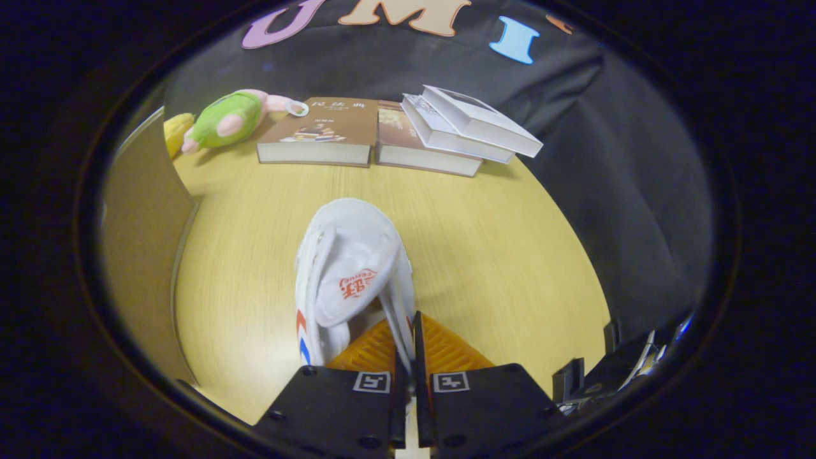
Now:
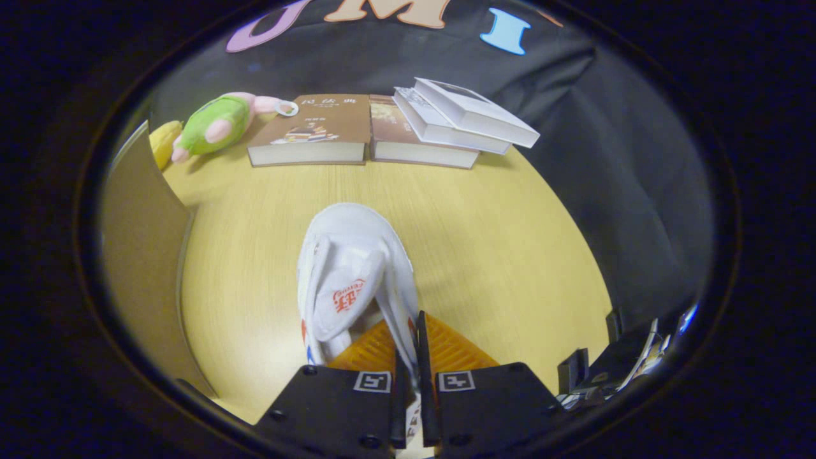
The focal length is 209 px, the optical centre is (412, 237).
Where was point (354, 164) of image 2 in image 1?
[358, 166]
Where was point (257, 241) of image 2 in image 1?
[257, 235]
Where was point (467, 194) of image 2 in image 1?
[469, 201]
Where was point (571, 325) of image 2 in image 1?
[568, 334]
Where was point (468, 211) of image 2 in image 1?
[469, 218]
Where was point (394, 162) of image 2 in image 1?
[398, 167]
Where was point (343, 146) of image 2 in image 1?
[350, 148]
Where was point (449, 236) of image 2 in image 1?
[449, 241]
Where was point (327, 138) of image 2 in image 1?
[334, 139]
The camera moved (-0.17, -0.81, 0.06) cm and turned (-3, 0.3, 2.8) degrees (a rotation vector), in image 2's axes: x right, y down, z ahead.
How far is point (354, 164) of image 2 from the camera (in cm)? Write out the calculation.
Same point in image 1: (358, 166)
Lens distortion: too large to triangulate
Estimated depth ≈ 26.3 cm
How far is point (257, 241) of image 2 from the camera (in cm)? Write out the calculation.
Same point in image 1: (257, 235)
Lens distortion: too large to triangulate
Estimated depth ≈ 16.7 cm
